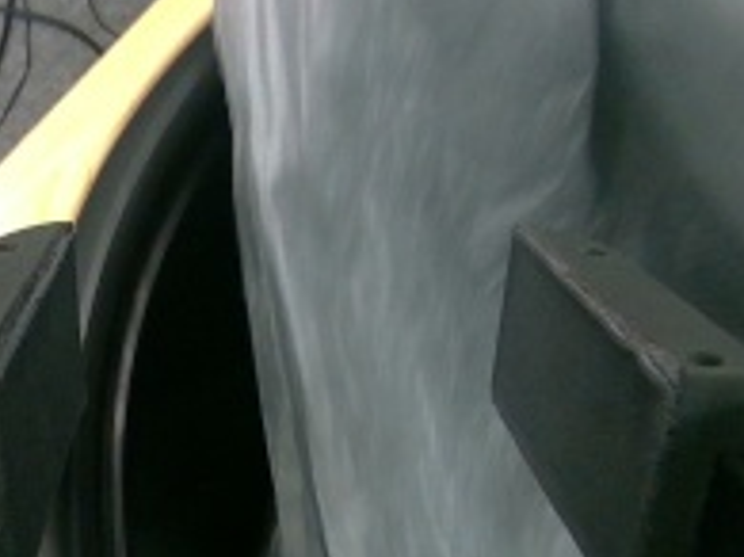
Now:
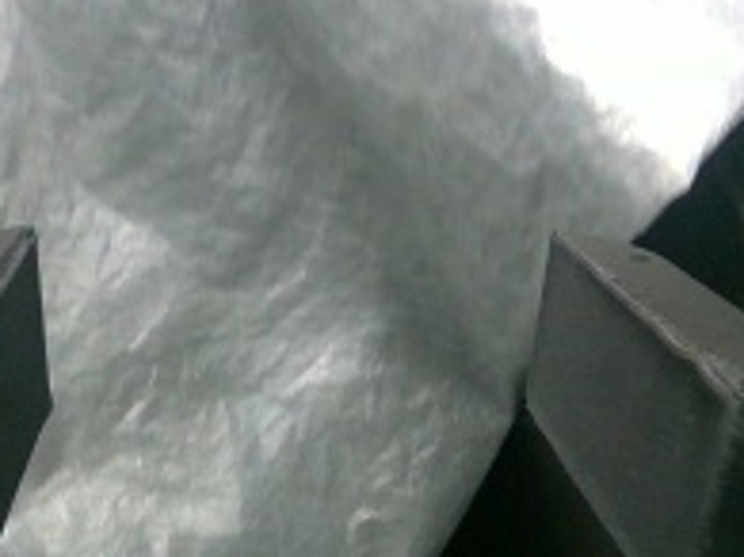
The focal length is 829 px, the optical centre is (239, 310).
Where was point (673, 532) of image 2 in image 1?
on the gripper
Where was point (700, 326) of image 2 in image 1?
on the gripper
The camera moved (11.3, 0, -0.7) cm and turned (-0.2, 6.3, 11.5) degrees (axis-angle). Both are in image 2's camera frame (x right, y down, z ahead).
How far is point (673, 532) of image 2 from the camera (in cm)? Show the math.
In image 1: it moves with the camera, so can't triangulate
Depth ≈ 7.9 cm
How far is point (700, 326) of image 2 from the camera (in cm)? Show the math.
In image 1: it moves with the camera, so can't triangulate
Depth ≈ 7.9 cm
